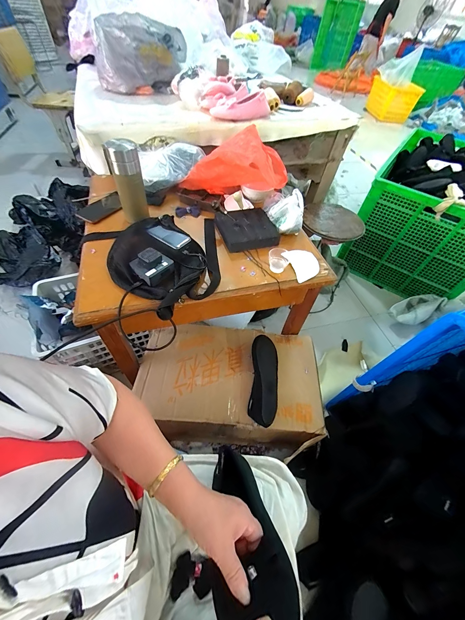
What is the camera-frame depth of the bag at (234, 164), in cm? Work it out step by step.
Edge pixels: (180, 183), (286, 182)
True span parallel to the image plane: about 32.4 cm
Span in the image = sqrt((286 - 180)^2 + (183 - 182)^2) = 106 px
Focal length: about 250 px
Distance = focal length * true span / span in the image = 250 * 32.4 / 106 = 76.4 cm
